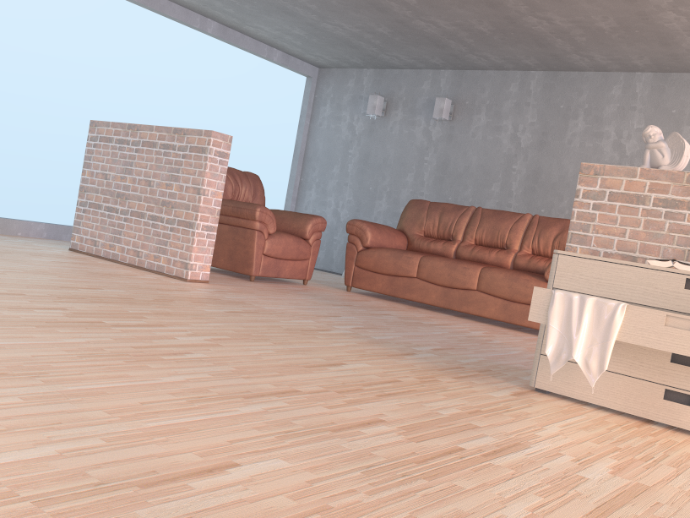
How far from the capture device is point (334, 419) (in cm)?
216

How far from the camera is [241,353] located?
2905mm

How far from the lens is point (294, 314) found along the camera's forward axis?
4392 mm

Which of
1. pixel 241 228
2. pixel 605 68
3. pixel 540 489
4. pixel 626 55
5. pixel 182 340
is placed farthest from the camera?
pixel 605 68

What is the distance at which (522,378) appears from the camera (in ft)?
11.5

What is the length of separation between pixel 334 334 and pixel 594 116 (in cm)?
456

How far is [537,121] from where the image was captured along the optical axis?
300 inches

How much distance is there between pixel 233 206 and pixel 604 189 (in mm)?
3273

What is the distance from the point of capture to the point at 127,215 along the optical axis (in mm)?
5584

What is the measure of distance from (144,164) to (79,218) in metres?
0.85

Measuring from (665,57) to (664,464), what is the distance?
5102 mm

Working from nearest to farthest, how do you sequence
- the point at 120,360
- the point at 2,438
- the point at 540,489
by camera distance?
the point at 2,438 → the point at 540,489 → the point at 120,360

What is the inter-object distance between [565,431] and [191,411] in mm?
1294

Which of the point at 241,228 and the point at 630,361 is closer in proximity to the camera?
the point at 630,361

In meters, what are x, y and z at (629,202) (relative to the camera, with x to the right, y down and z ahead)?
(1.31, -0.26, 3.48)

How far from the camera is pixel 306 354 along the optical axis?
10.3 ft

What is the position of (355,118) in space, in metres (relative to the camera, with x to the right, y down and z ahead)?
(0.12, -1.68, 8.95)

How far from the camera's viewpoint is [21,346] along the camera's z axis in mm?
2374

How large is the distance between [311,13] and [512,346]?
12.6ft

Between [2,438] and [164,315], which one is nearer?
[2,438]

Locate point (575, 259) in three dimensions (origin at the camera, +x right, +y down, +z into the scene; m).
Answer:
(0.96, 0.00, 3.15)

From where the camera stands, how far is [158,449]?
5.34 feet

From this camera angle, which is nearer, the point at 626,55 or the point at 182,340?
the point at 182,340
